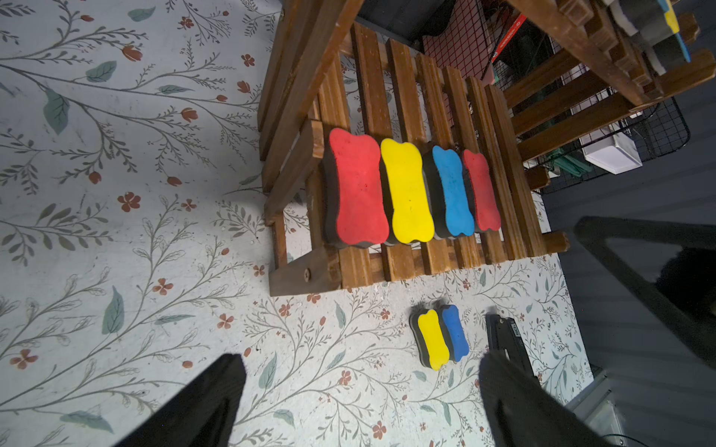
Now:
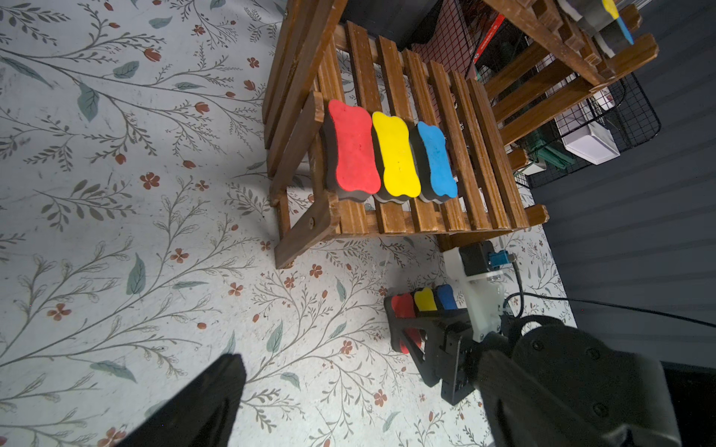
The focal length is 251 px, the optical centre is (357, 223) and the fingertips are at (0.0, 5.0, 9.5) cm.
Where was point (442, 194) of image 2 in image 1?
[457, 233]
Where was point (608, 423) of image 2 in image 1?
out of view
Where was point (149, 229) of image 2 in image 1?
[128, 258]
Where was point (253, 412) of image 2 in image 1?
out of view
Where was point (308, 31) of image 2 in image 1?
[307, 43]
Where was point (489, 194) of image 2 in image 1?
[506, 220]
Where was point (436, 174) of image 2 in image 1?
[451, 209]
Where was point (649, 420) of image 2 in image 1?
out of view
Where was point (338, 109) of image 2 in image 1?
[340, 140]
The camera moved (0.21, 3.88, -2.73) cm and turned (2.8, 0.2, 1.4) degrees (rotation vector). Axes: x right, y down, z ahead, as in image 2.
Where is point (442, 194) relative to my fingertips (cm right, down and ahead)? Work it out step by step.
Match in image 1: (457, 233)
Lens distortion: small
Corrected for the turn = (457, 233) rotated by (-2.8, -0.2, -1.4) degrees = (457, 243)
Shift in y = 243 - 194 = 49 px
Pixels from centre = 243 - 223 = 20 px
Depth = (focal length · move down - pixels from centre · move ahead) / shift = (251 · 3.88 - 20 · (-2.73)) / 49 = (973.88 - (-54.6)) / 49 = 1028.48 / 49 = 21.0 cm
Right of the camera = (x - centre x) · depth / focal length = (442 - 357) · 21.0 / 251 = 7.1 cm
Down from the camera = (y - centre y) · depth / focal length = (194 - 223) · 21.0 / 251 = -2.4 cm
Offset = (right, down, depth) - fingertips = (7.1, -2.4, 21.0) - (0.0, 5.0, 9.5) = (7.1, -7.4, 11.5) cm
Between the fingers? no
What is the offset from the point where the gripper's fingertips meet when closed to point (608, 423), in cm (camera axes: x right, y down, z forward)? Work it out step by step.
Match in image 1: out of view, so can't triangulate
Depth ≈ 12.1 cm
Right of the camera ≈ 12.1 cm
Down from the camera ≈ 9.1 cm
Offset = (right, down, depth) - fingertips = (12.1, 9.1, 12.1) - (0.0, 5.0, 9.5) = (12.1, 4.1, 2.6) cm
Between the fingers? no
